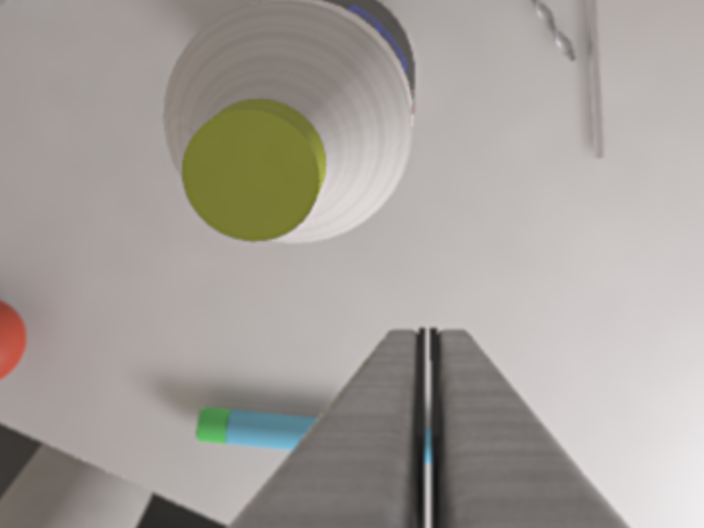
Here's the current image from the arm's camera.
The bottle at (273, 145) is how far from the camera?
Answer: The bottle at (273, 145) lies at roughly 6.6 in from the camera.
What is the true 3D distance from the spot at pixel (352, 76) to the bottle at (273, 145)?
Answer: Going straight from the spot at pixel (352, 76) to the bottle at (273, 145) covers 1.6 in.
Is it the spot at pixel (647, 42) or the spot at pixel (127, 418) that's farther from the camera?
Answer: From the camera's viewpoint, the farther of the spot at pixel (647, 42) and the spot at pixel (127, 418) is the spot at pixel (127, 418).
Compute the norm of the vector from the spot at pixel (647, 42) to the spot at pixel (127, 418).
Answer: The distance of the spot at pixel (647, 42) from the spot at pixel (127, 418) is about 11.6 in.
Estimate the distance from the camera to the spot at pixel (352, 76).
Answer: The camera sees the spot at pixel (352, 76) at a depth of 7.8 in.
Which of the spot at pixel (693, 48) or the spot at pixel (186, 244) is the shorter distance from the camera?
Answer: Between the spot at pixel (693, 48) and the spot at pixel (186, 244), the one more in the foreground is the spot at pixel (693, 48).
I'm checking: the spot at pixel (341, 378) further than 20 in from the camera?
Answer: Nope
